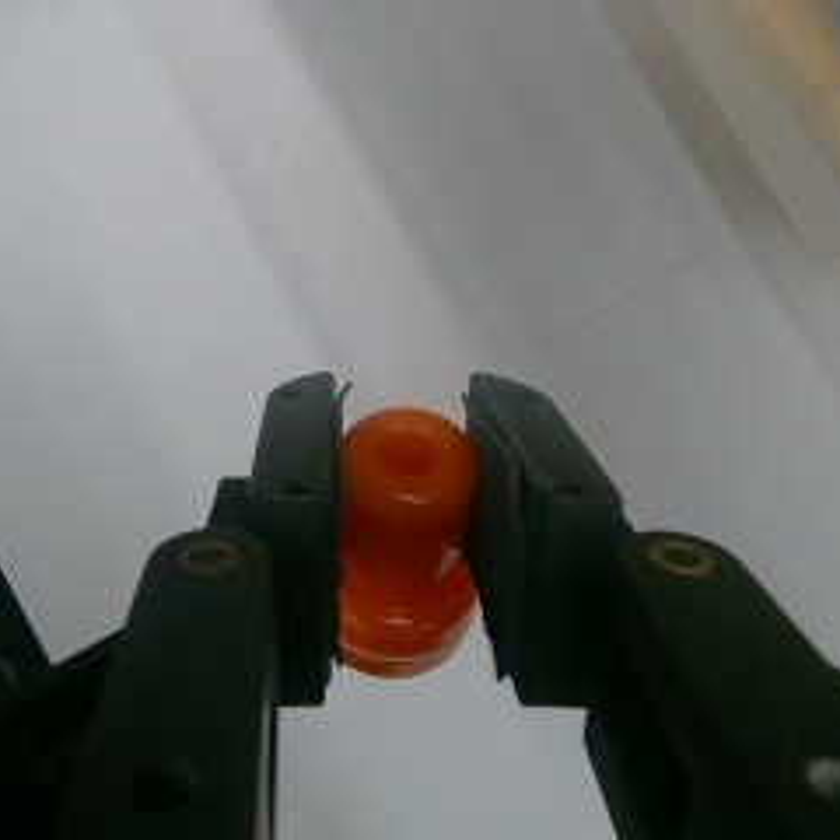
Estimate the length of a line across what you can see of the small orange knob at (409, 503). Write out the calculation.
True size ~ 3.9 cm
Opposite edges: (409, 407), (409, 673)
Size in pixels = 673 - 407 = 266 px
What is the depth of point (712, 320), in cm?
27.4
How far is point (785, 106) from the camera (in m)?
0.272
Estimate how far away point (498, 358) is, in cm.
28.0
